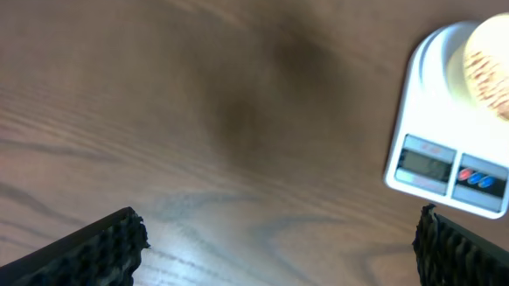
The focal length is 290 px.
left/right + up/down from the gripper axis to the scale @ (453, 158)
It's 196 mm to the right and 100 mm down.
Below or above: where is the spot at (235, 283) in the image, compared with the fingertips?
In the image, the spot at (235, 283) is below the fingertips.
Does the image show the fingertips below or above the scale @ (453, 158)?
In the image, the fingertips are below the scale @ (453, 158).
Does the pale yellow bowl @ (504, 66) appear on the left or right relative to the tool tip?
Looks like right.
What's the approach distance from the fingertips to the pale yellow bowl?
About 252 mm, forward only.
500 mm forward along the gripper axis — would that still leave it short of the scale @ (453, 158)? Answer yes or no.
no
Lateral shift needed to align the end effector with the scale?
Something like 196 mm to the right.
